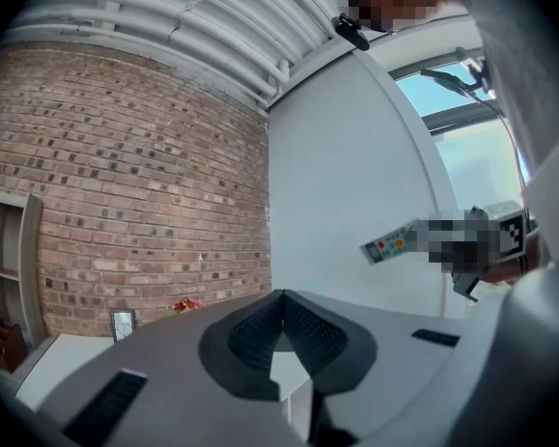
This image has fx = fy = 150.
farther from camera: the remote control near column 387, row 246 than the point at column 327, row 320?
yes
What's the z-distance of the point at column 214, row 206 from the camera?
86.8 cm
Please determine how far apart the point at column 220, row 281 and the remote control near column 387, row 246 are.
86.5 cm
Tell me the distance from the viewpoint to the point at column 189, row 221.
74.5 cm
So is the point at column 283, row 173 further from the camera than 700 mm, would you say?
yes
